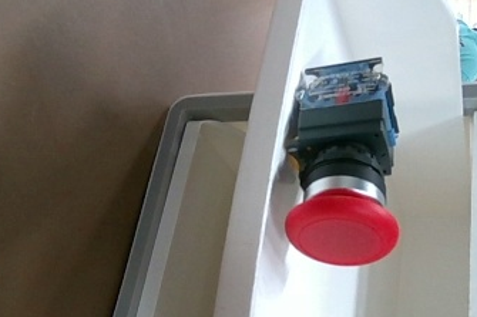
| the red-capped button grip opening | 4 centimeters |
